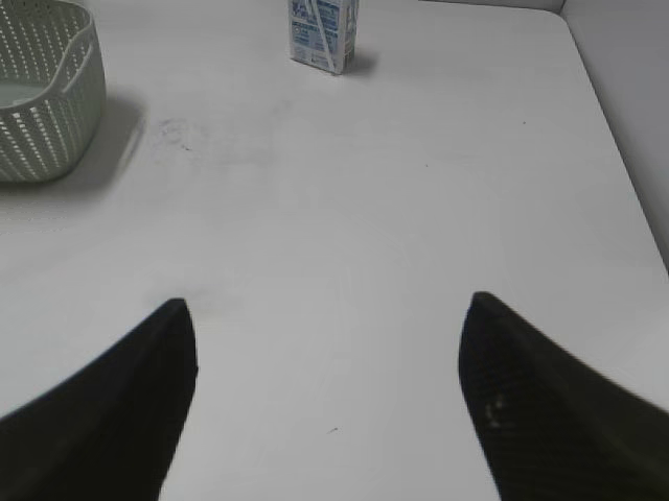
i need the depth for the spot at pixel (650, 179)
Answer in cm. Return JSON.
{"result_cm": 45.2}
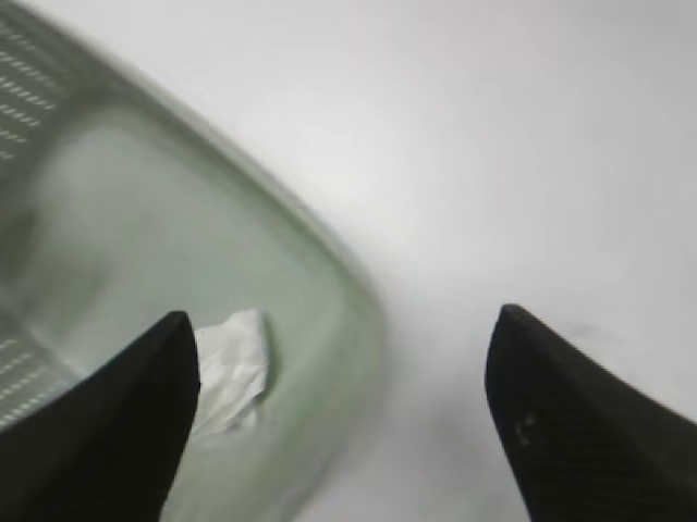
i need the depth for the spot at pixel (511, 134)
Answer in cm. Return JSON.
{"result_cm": 25.3}
